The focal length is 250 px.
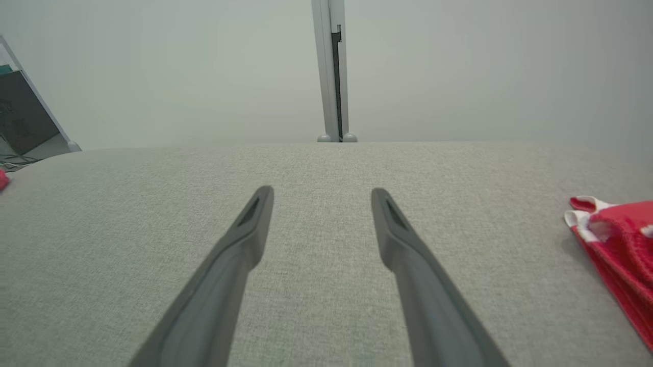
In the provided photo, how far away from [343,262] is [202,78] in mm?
661

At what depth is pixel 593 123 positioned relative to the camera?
0.547 m

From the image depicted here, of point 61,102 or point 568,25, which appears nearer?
point 568,25

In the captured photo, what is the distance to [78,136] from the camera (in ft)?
2.838

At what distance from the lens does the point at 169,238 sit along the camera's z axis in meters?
0.235

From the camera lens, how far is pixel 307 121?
671 millimetres

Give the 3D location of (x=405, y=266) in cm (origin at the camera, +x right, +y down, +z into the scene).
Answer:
(2.4, 2.6, 7.4)

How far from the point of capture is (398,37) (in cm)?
53.2

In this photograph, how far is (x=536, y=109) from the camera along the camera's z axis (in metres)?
0.557

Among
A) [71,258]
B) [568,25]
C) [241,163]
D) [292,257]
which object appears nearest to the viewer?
[292,257]

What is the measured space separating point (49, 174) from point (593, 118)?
1109 mm

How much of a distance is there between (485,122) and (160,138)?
0.936 meters

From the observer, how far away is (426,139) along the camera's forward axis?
649 mm

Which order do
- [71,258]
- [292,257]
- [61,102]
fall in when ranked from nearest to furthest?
[292,257] → [71,258] → [61,102]

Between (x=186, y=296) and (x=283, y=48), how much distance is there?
0.623 meters

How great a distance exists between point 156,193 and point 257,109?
1.399 ft

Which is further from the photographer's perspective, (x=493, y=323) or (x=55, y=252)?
(x=55, y=252)

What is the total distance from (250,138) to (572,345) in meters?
0.730

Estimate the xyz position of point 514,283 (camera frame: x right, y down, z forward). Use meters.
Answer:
(0.133, 0.073, 0.171)

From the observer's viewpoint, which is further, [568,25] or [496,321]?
[568,25]

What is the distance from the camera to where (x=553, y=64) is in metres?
0.502

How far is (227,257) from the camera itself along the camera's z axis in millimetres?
73

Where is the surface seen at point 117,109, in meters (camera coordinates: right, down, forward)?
(-0.650, -0.221, 0.761)
